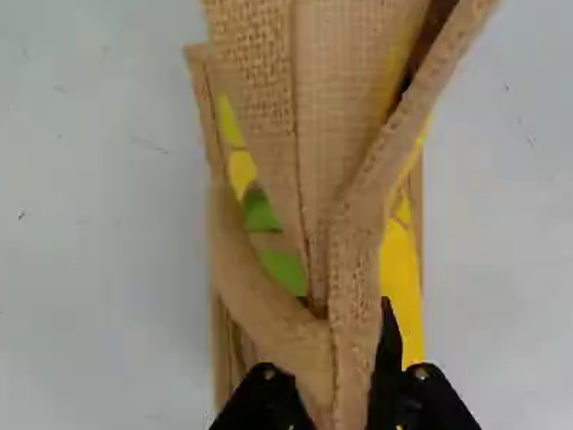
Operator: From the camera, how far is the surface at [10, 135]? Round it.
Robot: about 0.45 meters
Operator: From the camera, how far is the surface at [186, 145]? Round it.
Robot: about 0.42 meters
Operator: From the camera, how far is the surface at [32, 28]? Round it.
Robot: about 0.42 meters
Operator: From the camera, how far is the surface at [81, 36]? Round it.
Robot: about 0.41 meters
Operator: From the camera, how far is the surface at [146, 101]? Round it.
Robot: about 0.42 meters
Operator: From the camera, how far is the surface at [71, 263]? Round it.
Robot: about 0.48 meters
